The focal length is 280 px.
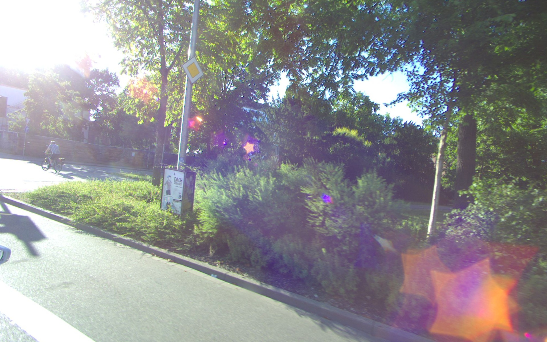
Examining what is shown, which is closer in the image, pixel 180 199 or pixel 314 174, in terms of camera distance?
pixel 180 199

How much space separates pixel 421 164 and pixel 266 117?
21590 mm

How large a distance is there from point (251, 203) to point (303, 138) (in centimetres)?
1990

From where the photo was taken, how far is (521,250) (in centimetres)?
412

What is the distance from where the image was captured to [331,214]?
3.89 metres

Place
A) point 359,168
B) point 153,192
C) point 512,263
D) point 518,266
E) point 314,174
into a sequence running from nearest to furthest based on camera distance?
point 518,266 → point 512,263 → point 314,174 → point 153,192 → point 359,168

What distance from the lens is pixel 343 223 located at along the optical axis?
3.68 metres

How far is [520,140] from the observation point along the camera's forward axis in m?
19.0

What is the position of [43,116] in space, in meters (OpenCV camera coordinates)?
(-24.03, -6.20, 29.22)

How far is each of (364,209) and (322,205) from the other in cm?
58

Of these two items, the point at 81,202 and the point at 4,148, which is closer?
the point at 81,202

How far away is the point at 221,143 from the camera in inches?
737

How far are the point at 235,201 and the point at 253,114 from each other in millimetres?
13679

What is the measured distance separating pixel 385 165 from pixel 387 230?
2652cm

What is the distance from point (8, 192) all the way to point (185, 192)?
694 centimetres

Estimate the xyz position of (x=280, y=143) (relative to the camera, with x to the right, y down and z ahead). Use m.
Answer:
(0.46, -2.81, 23.42)

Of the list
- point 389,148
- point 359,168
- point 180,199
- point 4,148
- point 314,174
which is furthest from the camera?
point 389,148

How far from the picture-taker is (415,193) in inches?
1331

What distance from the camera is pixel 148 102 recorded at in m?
9.03

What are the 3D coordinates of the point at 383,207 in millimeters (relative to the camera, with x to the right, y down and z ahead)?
(1387, 357, 3570)

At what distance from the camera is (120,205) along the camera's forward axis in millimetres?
6237

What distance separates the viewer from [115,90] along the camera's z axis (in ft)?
176

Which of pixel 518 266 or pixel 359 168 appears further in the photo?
pixel 359 168
